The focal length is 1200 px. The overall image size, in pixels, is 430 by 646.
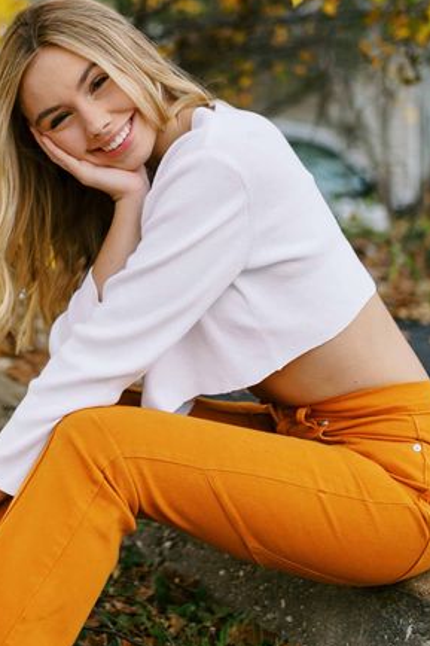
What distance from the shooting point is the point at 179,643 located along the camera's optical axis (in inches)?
116

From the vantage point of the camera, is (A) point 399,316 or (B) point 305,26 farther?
(B) point 305,26

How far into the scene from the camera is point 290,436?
255 centimetres

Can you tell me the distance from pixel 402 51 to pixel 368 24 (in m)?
0.47

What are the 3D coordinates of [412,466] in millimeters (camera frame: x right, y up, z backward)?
(396, -285, -2520)

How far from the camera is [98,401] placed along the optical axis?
238cm

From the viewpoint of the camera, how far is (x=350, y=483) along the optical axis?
2.44 meters

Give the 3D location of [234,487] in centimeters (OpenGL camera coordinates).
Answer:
(3, -31, -236)

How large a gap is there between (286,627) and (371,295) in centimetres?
83

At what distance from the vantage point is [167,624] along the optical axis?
3.02 m

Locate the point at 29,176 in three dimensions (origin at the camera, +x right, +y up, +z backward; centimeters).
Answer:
(-45, 35, -286)

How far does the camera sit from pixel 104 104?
103 inches

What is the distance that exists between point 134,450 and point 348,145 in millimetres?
7188

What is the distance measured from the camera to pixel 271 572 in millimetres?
2958

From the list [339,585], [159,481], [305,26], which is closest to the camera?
[159,481]

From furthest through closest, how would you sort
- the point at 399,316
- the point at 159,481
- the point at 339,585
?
1. the point at 399,316
2. the point at 339,585
3. the point at 159,481

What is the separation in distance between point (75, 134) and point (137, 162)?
155mm

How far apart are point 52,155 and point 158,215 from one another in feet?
1.28

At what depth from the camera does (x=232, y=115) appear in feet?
8.33

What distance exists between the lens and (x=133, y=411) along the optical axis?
7.65 feet

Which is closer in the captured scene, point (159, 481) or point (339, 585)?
point (159, 481)

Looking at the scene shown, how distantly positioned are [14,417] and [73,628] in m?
0.41

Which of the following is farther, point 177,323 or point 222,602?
point 222,602
